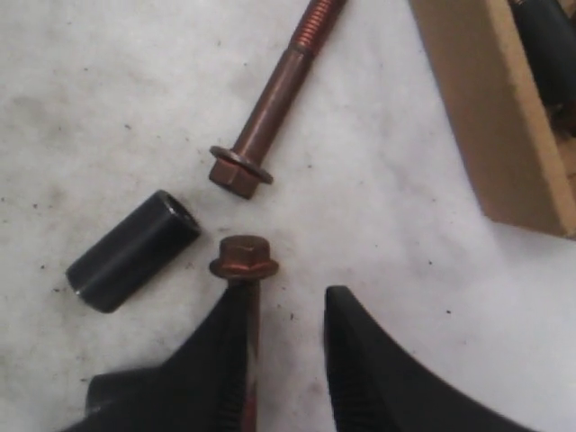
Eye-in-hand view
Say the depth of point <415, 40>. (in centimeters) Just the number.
14.3

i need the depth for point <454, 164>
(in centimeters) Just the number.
14.7

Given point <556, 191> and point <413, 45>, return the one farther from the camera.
point <413, 45>

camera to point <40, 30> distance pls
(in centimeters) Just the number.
12.6

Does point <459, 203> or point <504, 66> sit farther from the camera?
point <459, 203>

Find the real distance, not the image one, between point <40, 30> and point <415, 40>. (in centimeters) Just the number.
11.3

